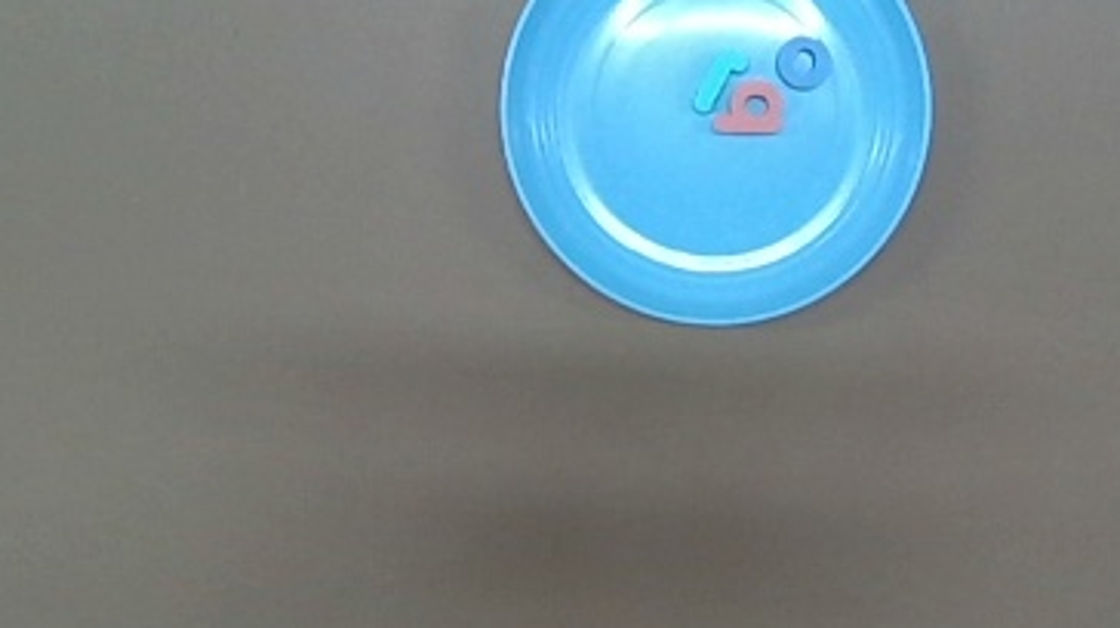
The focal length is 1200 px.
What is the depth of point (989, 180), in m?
0.578
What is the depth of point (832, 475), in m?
0.603
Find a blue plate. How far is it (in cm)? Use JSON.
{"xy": [715, 84], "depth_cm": 56.4}
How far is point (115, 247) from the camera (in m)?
0.589
